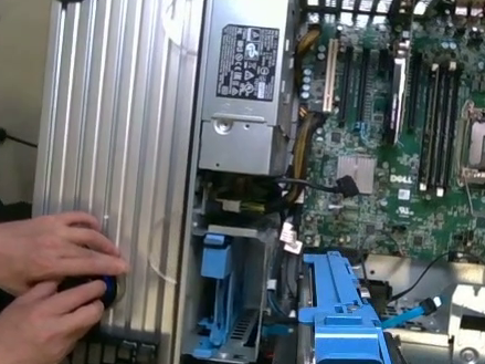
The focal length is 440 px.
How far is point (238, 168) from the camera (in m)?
0.386
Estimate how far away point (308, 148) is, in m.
0.452
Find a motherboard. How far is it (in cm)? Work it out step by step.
Position in the image: (452, 147)
Edge pixels: (424, 259), (440, 12)
Apparent size = √((440 − 424)² + (259 − 12)²) = 248 px
Physical size ≈ 29.8 cm
Depth = focal length × physical size / apparent size = 440 × 29.8 / 248 = 52.9 cm
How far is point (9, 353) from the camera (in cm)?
44.4
